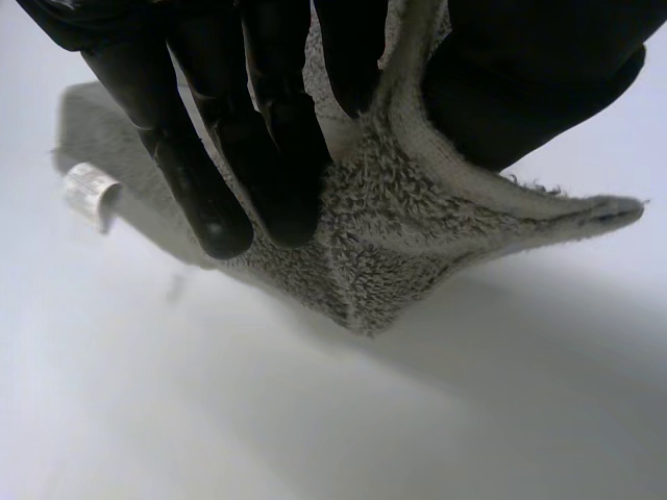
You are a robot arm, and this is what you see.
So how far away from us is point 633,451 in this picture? Approx. 23.2cm.
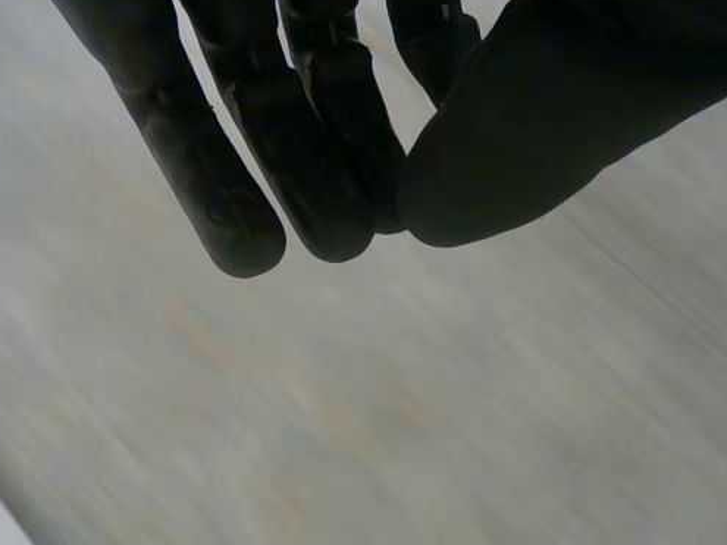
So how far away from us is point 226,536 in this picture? Approx. 52.0cm.
